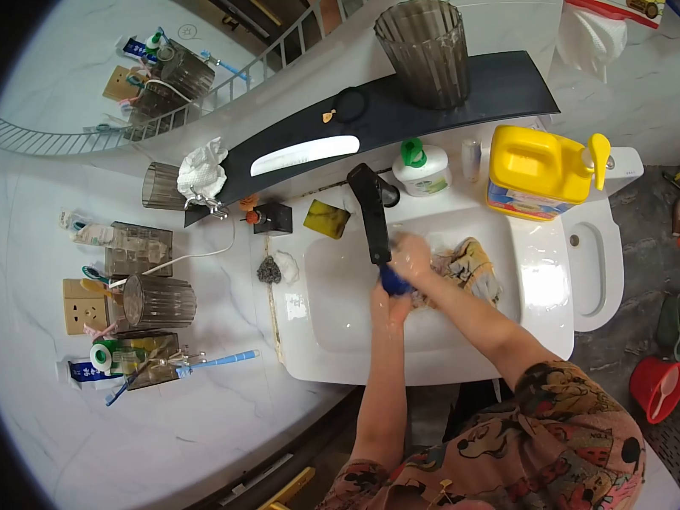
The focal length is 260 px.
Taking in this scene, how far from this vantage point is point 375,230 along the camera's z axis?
1.403 feet

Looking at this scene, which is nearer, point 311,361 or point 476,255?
point 476,255

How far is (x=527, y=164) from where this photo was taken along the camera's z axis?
236 mm

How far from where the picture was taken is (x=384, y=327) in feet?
1.510

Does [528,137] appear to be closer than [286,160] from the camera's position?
Yes

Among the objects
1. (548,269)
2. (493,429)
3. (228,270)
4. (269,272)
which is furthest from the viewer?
(269,272)

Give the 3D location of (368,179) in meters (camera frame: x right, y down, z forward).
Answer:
(0.044, -0.119, 0.398)

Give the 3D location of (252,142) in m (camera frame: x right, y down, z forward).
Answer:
(-0.137, -0.170, 0.359)

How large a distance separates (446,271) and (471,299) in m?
0.195

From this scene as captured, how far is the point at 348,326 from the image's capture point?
616 millimetres

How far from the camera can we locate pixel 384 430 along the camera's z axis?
358 millimetres

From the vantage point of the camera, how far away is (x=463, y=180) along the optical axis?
467 millimetres

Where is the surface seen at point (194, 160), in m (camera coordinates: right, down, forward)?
(-0.204, -0.129, 0.305)

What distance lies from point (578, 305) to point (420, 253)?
3.378ft

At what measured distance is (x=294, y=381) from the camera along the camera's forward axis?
27.08 inches

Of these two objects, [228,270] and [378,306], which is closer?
[378,306]

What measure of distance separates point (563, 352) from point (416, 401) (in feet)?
3.256

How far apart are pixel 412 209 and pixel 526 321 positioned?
33.4 centimetres

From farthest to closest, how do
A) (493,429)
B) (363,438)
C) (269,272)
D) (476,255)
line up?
1. (269,272)
2. (476,255)
3. (363,438)
4. (493,429)

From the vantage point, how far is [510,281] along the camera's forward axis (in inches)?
17.37

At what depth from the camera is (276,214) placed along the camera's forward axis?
0.619m

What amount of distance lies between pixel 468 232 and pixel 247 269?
534 mm

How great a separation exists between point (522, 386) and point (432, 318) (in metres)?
0.369
